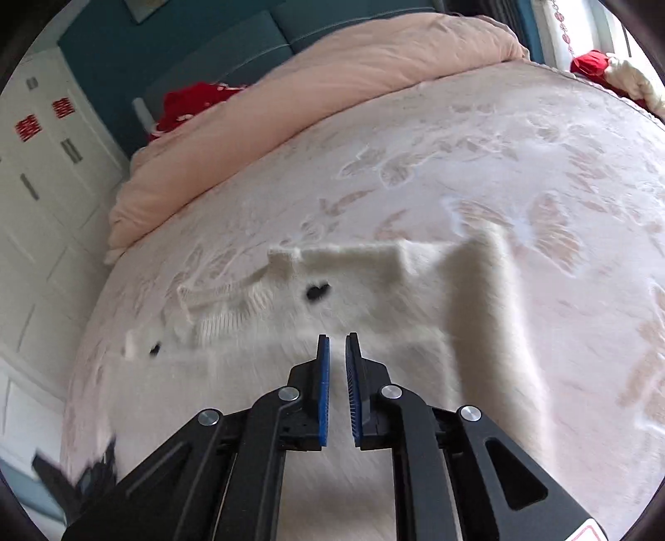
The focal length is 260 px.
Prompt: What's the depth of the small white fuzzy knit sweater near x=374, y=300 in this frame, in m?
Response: 0.166

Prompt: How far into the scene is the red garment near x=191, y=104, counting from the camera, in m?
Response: 0.712

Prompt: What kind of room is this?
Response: A bedroom

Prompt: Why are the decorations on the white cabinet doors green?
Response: The decorations on the white cabinet doors are red, not green.

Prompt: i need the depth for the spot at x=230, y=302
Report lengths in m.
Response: 0.242

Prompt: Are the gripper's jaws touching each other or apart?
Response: The gripper's jaws are apart, with a gap between their tips.

